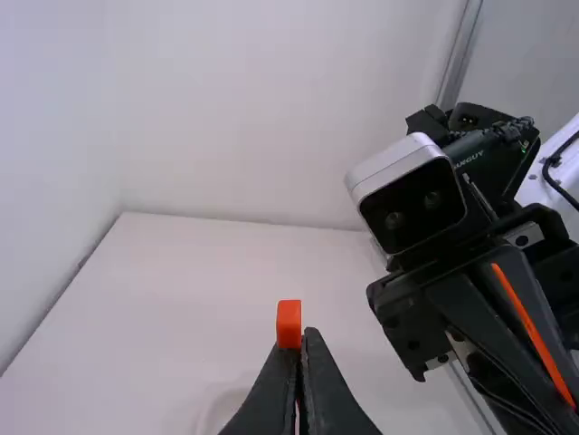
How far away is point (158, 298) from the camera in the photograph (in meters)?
0.658

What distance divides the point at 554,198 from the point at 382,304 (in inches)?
8.57

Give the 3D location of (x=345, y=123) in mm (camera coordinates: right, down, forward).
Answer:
(123, -249, 906)

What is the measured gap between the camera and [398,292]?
0.175 metres

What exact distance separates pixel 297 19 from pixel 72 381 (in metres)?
0.803

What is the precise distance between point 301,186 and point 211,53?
39.2cm

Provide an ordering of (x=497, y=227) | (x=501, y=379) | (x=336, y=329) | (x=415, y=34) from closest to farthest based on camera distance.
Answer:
(x=501, y=379) → (x=497, y=227) → (x=336, y=329) → (x=415, y=34)

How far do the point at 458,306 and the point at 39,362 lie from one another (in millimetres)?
583

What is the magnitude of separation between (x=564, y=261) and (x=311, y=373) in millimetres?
164

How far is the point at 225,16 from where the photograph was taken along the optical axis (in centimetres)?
77.3

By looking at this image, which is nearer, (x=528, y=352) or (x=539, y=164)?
(x=528, y=352)

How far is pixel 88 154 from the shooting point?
0.734 metres

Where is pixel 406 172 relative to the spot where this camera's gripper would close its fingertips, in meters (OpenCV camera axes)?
(0.043, -0.053, 0.044)

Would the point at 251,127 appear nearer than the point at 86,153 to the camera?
No

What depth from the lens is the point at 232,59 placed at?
2.663 ft

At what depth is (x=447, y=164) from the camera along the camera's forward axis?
5.54 inches

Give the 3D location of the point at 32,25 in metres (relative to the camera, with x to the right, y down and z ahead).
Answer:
(-0.393, -0.289, 0.520)

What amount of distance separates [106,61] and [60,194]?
348mm

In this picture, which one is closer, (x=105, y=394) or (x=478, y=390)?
(x=478, y=390)

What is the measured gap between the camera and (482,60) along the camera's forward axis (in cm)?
83.6

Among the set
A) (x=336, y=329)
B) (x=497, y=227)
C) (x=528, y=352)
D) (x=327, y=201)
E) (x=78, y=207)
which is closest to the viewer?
(x=528, y=352)

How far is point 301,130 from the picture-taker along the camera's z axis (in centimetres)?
90.3

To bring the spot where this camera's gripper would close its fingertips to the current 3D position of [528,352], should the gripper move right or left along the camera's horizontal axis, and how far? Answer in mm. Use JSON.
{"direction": "right", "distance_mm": 84}

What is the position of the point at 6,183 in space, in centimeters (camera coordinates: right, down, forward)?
(-39.9, -5.1, 48.0)

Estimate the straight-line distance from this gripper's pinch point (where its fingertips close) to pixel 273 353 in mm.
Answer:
19

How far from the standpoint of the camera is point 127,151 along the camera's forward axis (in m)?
0.881

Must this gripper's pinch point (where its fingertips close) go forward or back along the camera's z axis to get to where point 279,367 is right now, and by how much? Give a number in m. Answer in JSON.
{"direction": "back", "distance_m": 0.024}
